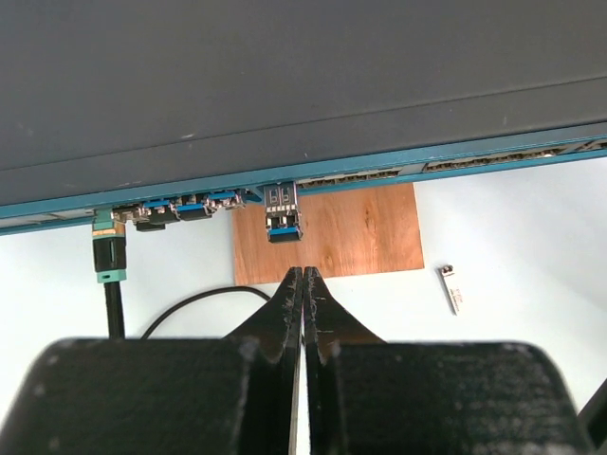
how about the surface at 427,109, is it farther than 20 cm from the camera nope
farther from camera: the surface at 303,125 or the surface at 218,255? surface at 218,255
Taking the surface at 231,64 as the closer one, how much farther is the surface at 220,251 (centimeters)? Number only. 30.4
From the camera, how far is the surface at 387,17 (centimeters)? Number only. 14.4
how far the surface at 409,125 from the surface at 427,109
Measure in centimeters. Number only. 0.9
